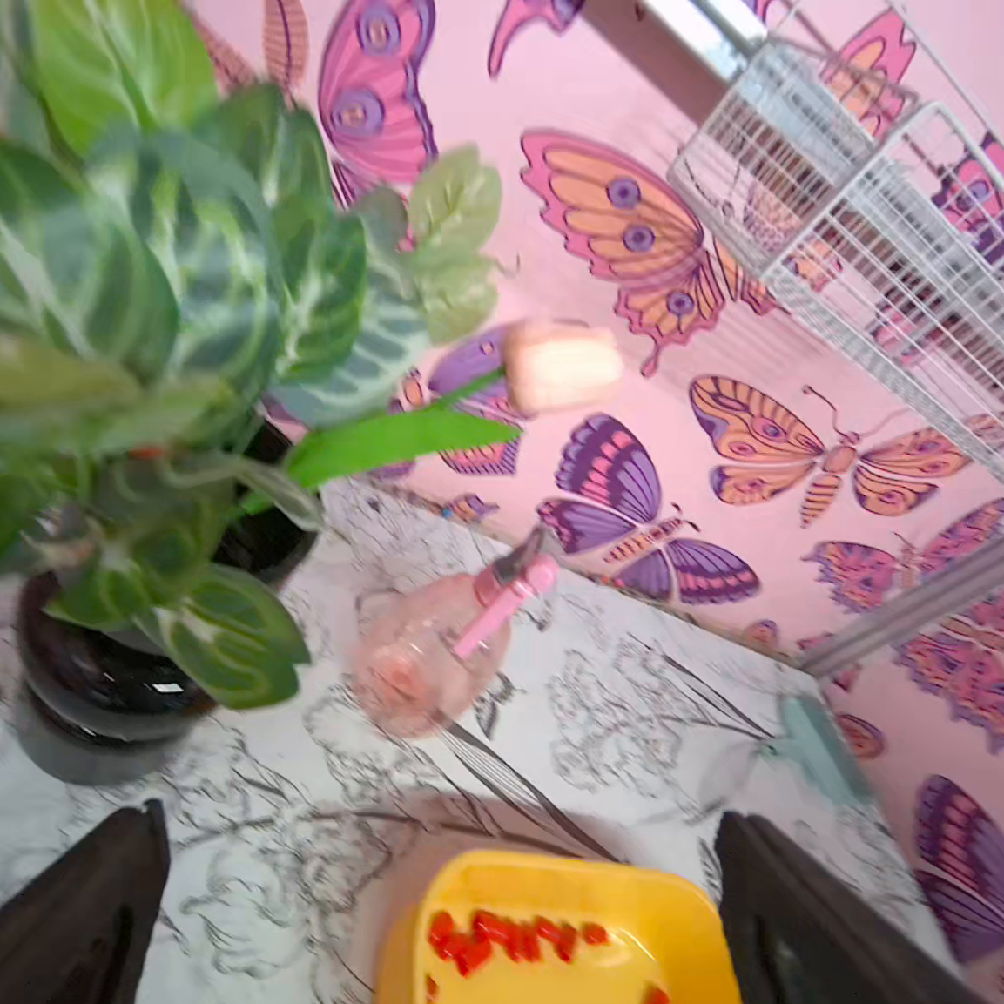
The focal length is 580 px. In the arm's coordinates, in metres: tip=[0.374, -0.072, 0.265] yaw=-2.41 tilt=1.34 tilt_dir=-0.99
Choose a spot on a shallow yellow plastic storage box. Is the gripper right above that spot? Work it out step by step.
Shallow yellow plastic storage box: at (553, 1003)
Going straight down, the gripper lands: below the picture
Offset right in the picture ≈ 0.238 m
Offset up in the picture ≈ 0.035 m
Picture right, in the arm's axes = (cos(yaw), sin(yaw)) = (cos(-2.41), sin(-2.41)) = (-0.744, -0.668)
Picture up, in the arm's axes = (-sin(yaw), cos(yaw)) = (0.668, -0.744)
Move = offset right · picture right + offset up · picture up = 0.238 · (-0.744, -0.668) + 0.035 · (0.668, -0.744) = (-0.154, -0.185) m
Target = tip + move = (0.374, -0.072) + (-0.154, -0.185) = (0.220, -0.257) m
Length of the move = √((-0.154)² + (-0.185)²) = 0.241 m
Lined up (within 0.02 m)? 0.241 ≥ 0.02, so no
